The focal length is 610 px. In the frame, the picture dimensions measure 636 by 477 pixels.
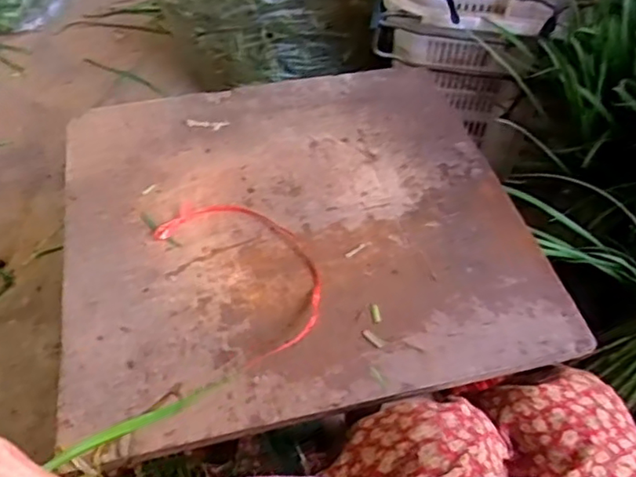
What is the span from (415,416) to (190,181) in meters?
0.340

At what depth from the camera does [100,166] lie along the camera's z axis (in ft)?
2.096

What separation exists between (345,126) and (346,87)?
6.9 cm

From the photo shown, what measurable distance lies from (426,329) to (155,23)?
122.4 cm

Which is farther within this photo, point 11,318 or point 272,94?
point 11,318

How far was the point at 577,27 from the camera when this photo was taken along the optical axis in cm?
80.5

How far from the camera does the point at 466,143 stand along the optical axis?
65.1 centimetres

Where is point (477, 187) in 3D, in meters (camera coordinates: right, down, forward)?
(0.164, -0.053, 0.624)

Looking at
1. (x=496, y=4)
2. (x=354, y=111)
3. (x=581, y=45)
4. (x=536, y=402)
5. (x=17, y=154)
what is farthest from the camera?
(x=17, y=154)

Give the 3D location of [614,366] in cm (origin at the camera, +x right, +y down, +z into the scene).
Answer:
(40.0, 17.3, 81.6)

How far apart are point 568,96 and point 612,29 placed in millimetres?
120

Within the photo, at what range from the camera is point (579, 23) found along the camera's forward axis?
0.809 metres

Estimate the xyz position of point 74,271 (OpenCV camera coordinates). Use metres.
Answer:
(-0.219, 0.030, 0.549)

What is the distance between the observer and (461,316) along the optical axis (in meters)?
0.523

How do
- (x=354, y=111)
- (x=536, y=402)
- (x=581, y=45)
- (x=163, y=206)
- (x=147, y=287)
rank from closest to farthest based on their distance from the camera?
1. (x=536, y=402)
2. (x=147, y=287)
3. (x=163, y=206)
4. (x=354, y=111)
5. (x=581, y=45)

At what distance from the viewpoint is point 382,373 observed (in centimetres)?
48.5

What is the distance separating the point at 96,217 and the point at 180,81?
2.592 feet

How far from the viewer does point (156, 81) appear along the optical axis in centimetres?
133.0

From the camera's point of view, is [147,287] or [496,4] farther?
[496,4]

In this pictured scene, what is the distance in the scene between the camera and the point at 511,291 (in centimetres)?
53.9

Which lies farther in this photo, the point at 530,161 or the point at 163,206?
the point at 530,161

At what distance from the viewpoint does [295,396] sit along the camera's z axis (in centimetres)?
47.4

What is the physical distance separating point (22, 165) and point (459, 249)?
0.893 metres
